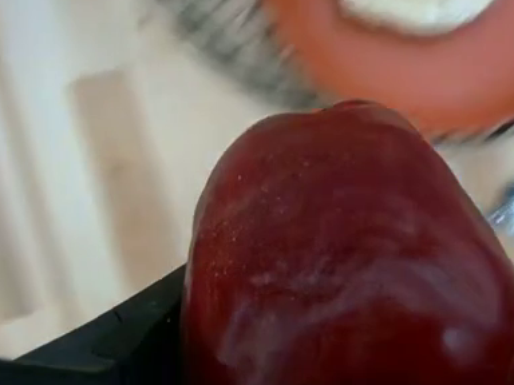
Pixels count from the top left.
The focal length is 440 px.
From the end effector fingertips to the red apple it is 46 millimetres.
